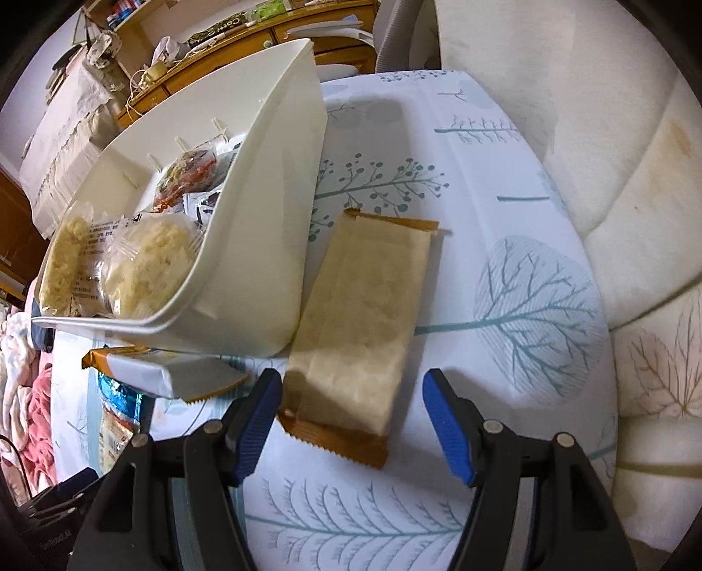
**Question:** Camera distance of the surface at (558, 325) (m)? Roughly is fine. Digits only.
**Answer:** 0.12

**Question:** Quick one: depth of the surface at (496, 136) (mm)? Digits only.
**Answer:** 170

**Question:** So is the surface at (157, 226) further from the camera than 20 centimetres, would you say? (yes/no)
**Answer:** no

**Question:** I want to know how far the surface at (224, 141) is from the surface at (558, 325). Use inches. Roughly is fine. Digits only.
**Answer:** 13

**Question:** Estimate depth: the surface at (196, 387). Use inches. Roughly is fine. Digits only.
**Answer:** 4

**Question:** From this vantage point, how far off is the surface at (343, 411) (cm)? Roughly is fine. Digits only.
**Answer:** 11

